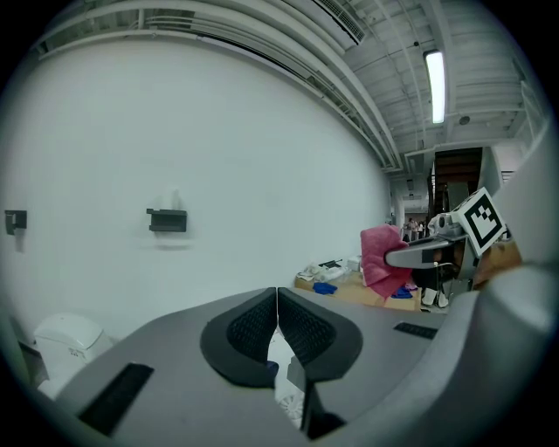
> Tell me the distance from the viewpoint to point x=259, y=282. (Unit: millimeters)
785 millimeters.
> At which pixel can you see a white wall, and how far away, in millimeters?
x=219, y=132, 620 millimeters
